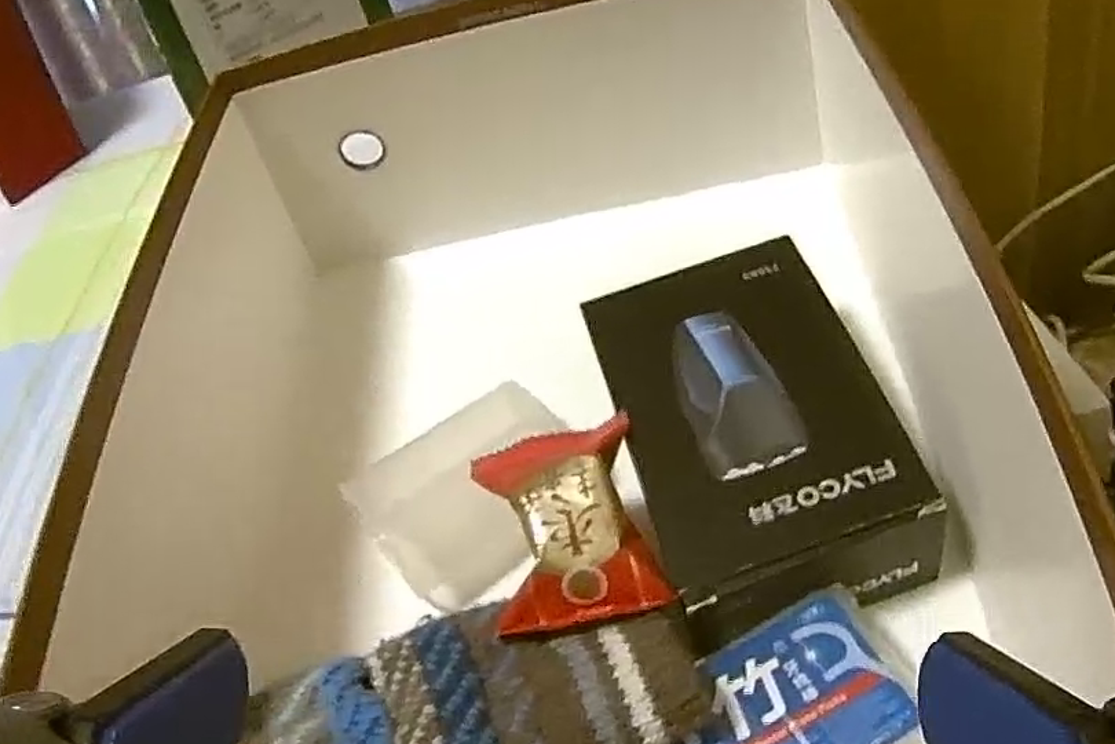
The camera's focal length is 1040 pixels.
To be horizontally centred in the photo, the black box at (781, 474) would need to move left.
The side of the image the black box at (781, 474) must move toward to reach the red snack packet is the left.
